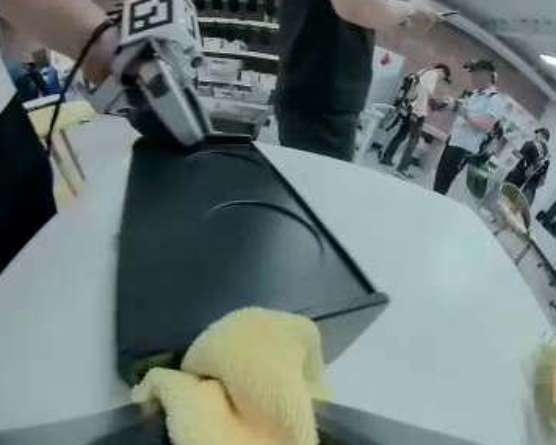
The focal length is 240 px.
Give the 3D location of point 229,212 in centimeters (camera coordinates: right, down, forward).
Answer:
(-3.5, -0.8, 17.3)

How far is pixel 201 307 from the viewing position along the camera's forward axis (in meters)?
0.108

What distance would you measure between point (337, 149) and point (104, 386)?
2.923 feet

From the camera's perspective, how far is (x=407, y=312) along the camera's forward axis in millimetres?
239

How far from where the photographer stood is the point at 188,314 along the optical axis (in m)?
0.104

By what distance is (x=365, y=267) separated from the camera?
0.284 m

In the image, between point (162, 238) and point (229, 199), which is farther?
point (229, 199)

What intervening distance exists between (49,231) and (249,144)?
10.28 inches

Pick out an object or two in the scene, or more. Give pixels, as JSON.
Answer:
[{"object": "bunched yellow terry cloth", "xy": [245, 441]}]

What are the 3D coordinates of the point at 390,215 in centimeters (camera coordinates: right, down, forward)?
(19.7, -1.7, 41.1)

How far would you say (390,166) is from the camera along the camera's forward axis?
337.4 cm

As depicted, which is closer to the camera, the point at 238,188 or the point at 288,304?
the point at 288,304

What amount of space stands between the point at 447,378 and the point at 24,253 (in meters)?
0.463

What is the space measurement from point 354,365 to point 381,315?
7.1cm

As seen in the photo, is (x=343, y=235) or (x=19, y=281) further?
(x=343, y=235)

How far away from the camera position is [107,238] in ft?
0.702

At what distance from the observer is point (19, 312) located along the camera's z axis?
0.122 metres

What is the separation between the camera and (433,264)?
32.9cm
